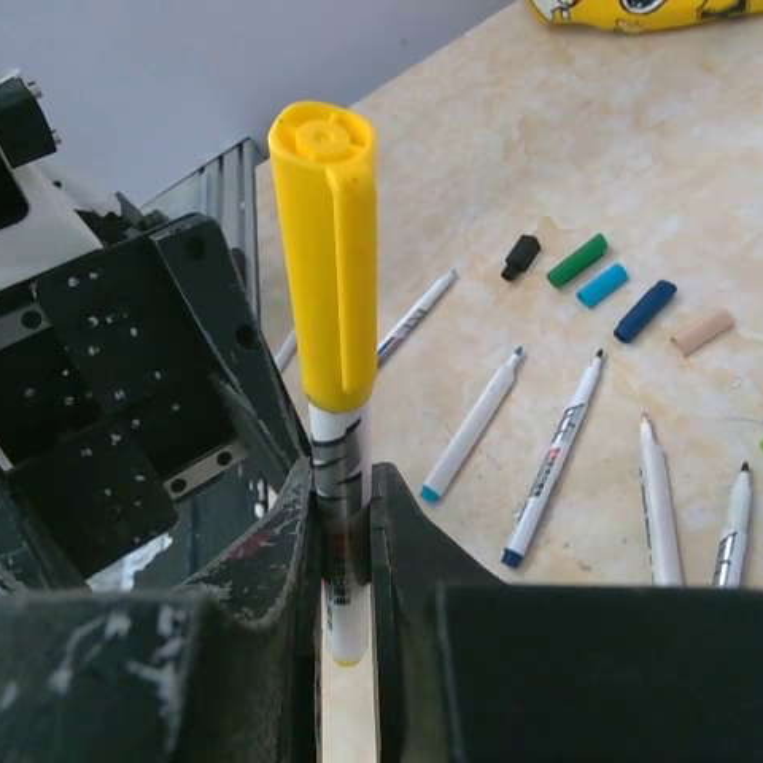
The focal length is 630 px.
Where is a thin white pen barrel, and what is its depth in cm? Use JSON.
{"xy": [342, 468], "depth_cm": 10.4}
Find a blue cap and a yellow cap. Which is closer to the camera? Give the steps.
Blue cap: pixel (606, 282), depth ~ 37.8 cm
Yellow cap: pixel (320, 142), depth ~ 6.8 cm
Depths: 6.8 < 37.8
Closer: yellow cap
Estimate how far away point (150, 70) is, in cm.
68.3
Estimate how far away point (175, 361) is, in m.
0.21
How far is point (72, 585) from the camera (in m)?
0.18
